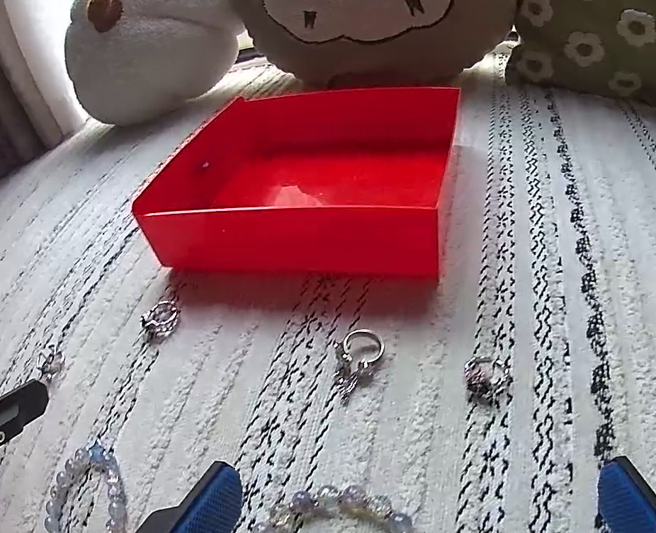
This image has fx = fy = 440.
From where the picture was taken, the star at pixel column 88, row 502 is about 19.0 cm away.
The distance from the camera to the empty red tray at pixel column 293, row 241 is 25.4 cm.
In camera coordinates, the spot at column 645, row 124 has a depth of 36.0 cm.
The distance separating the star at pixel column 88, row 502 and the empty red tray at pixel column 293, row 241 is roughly 19.2 cm.
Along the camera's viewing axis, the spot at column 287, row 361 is 22.9 cm out.
